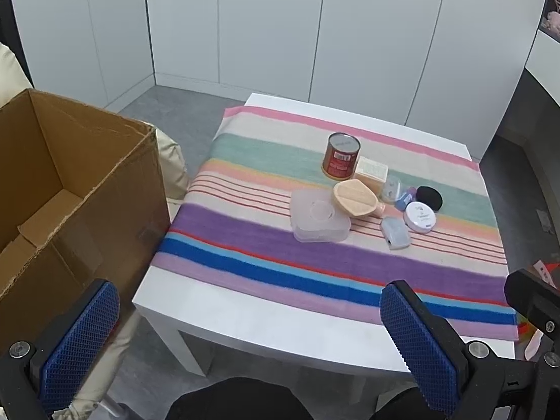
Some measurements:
Input: The length of the can at (340,152) is what?
Output: About 8.0 cm.
Input: the depth at the can at (340,152)?
Output: About 48.1 cm.
Input: Let's figure out how wide the can at (340,152) is.
Output: About 5.5 cm.
Input: Estimate the camera's range to the open empty cardboard box at (24,206).
Output: About 44.3 cm.
